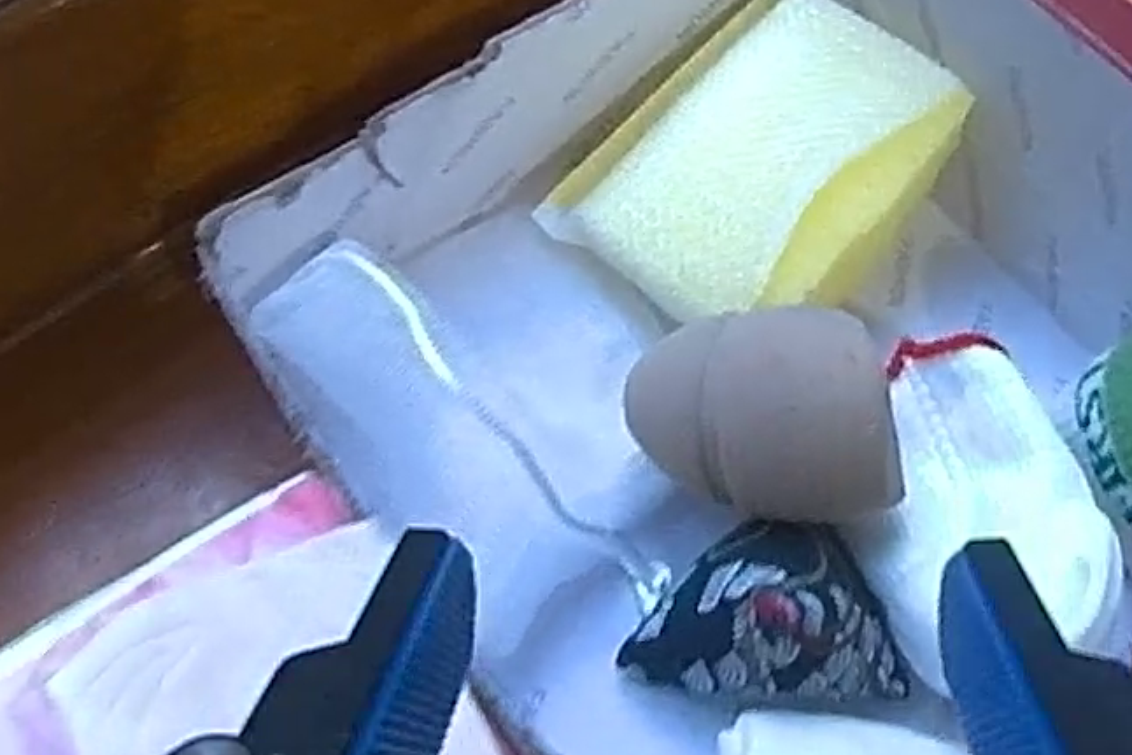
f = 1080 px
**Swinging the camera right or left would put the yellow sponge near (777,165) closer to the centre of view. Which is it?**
right

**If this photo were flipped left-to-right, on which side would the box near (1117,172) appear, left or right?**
left

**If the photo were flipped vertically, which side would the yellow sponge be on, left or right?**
right

